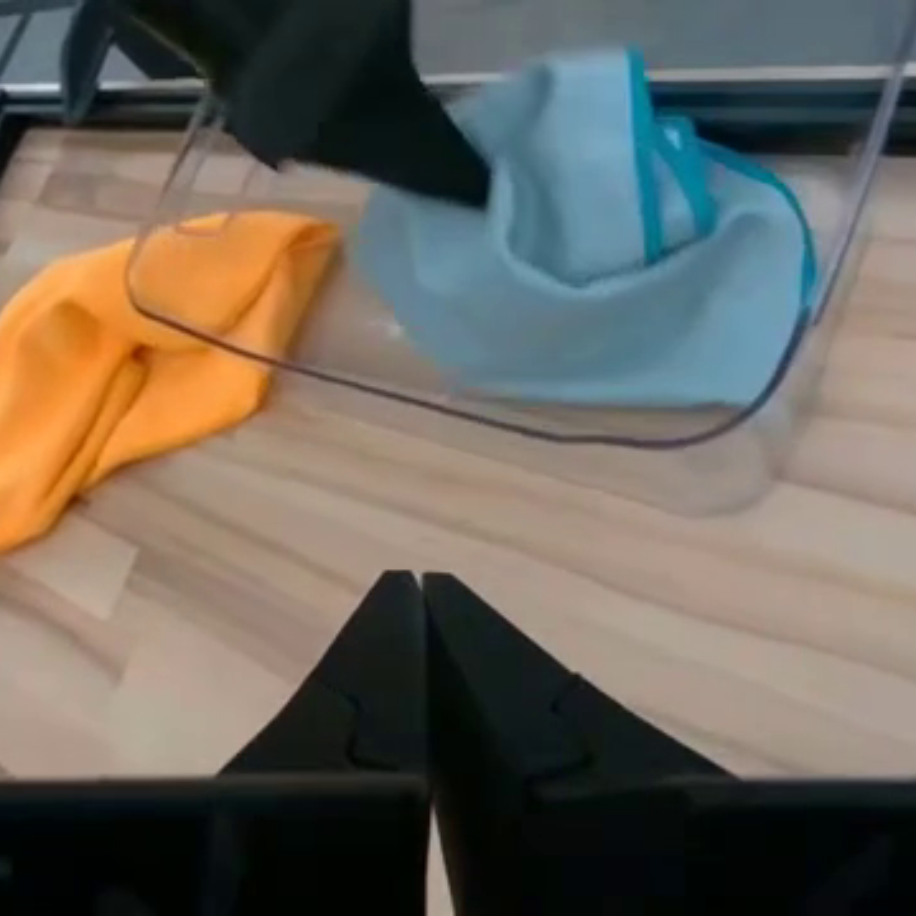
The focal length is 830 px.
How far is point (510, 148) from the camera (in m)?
0.30
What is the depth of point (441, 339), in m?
0.34
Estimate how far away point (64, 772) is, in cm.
41.5
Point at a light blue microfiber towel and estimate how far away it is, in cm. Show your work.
Pixel: (617, 291)
Endpoints: (492, 171), (749, 399)
Size in pixels = sqrt((749 - 492)^2 + (399 - 171)^2) = 344 px
True size ≈ 12.4 cm
Distance = focal length * true size / size in pixels = 830 * 12.4 / 344 = 29.9 cm
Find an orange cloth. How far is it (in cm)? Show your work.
Pixel: (100, 390)
Endpoints: (59, 263), (165, 448)
Size in pixels = sqrt((165 - 59)^2 + (448 - 263)^2) = 213 px
True size ≈ 12.3 cm
Distance = focal length * true size / size in pixels = 830 * 12.3 / 213 = 47.9 cm
